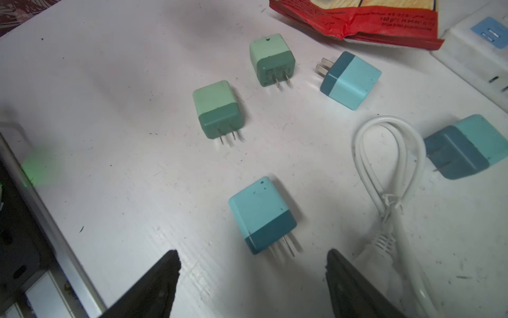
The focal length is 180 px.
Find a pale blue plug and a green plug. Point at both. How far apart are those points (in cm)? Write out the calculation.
Pale blue plug: pixel (351, 80), depth ≈ 17.7 cm
Green plug: pixel (218, 110), depth ≈ 17.2 cm
Offset in the image plane ≈ 13.4 cm
Depth offset = 17.7 - 17.2 = 0.5 cm
Distance = sqrt(offset in the image plane^2 + depth offset^2) = sqrt(13.4^2 + 0.5^2) = 13.4 cm
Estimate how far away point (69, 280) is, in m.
0.152
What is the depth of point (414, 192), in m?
0.164
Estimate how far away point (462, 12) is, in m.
0.241
